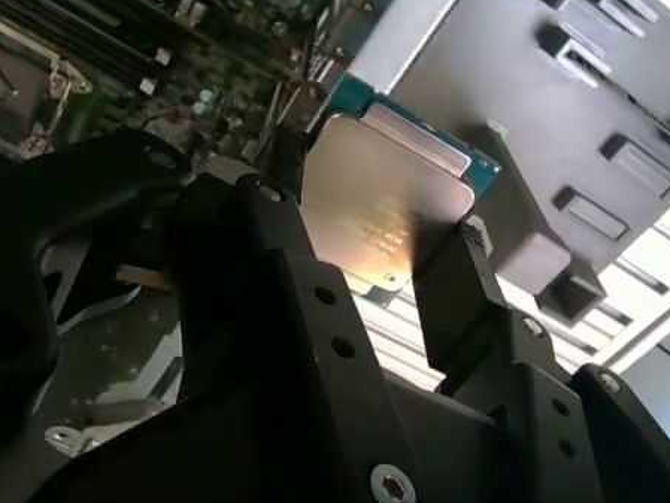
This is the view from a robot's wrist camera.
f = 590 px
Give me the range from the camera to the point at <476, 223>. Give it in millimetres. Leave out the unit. 153
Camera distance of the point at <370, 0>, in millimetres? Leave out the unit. 219
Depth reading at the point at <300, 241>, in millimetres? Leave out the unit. 101
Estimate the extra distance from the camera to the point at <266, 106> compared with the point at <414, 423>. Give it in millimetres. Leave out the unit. 276
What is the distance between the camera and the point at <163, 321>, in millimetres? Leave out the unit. 355
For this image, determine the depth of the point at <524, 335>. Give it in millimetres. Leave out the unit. 114
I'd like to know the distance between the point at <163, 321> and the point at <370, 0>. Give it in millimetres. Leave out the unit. 224
